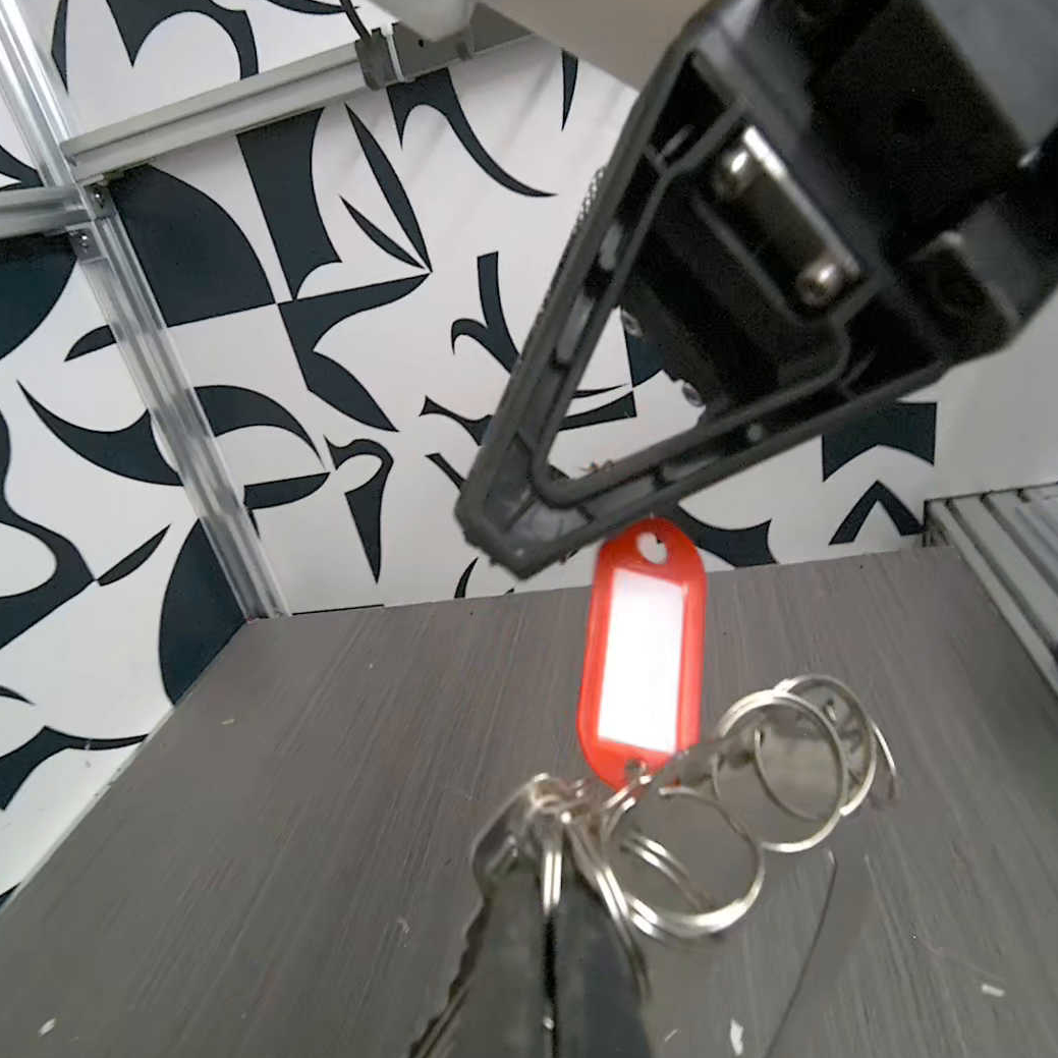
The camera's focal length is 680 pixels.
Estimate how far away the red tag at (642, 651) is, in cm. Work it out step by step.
Real size ~ 2.2 cm
Edges: (585, 650), (703, 654)
Apparent size = sqrt((703 - 585)**2 + (654 - 650)**2) = 118 px
Distance = focal length * real size / apparent size = 680 * 2.2 / 118 = 12.7 cm
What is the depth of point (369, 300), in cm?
64.7
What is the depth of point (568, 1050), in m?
0.064
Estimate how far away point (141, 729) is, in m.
0.649
